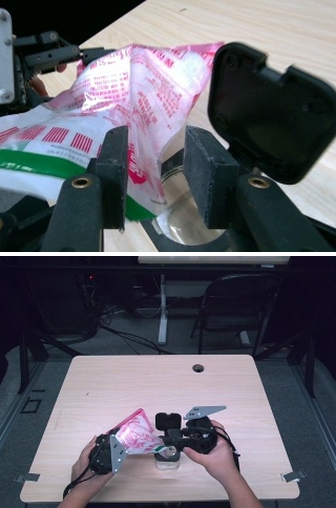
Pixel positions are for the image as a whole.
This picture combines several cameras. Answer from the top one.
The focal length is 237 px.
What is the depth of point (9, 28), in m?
0.15
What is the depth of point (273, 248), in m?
0.05
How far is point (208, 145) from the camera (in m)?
0.09
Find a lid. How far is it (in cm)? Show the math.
Location: (275, 109)
Opposite edges: (211, 86), (328, 145)
Size in pixels = sqrt((328 - 211)^2 + (145 - 86)^2) = 131 px
Physical size: about 7.1 cm
Depth = focal length * physical size / size in pixels = 237 * 7.1 / 131 = 12.8 cm
